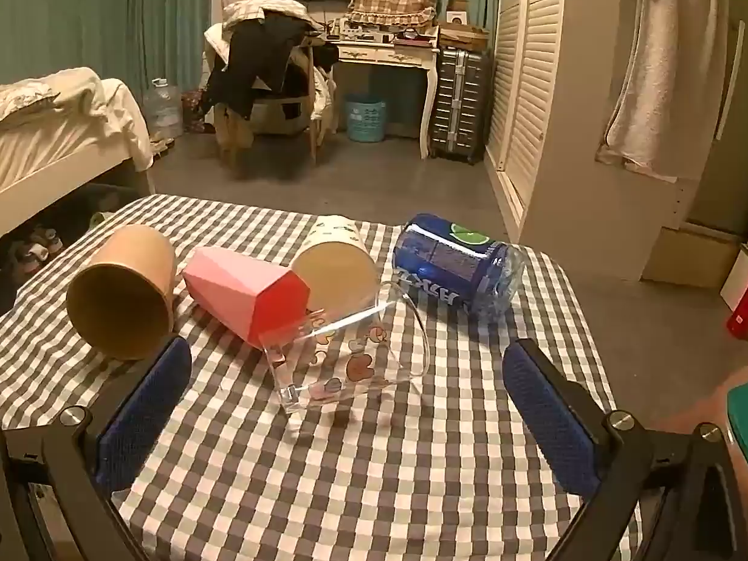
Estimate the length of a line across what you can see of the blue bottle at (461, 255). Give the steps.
True size ≈ 6.6 cm
Opposite edges: (442, 300), (472, 230)
Size in the image = √((472 − 442)² + (300 − 230)²) = 76 px
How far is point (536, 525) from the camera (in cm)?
14.8
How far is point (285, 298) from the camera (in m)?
0.267
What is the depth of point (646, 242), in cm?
113.0
